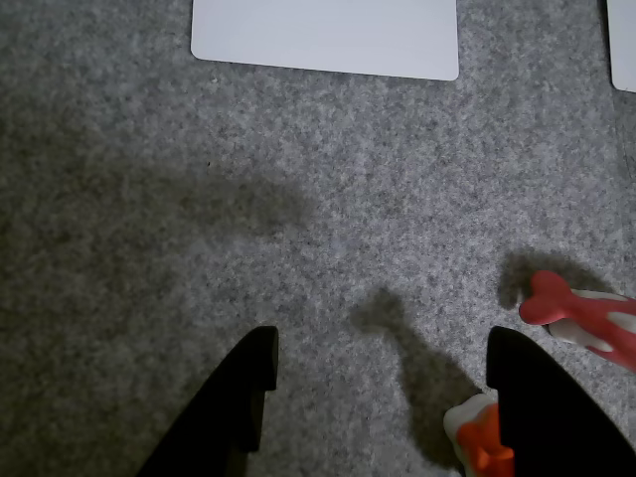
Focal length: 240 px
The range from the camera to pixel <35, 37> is 0.171 m.
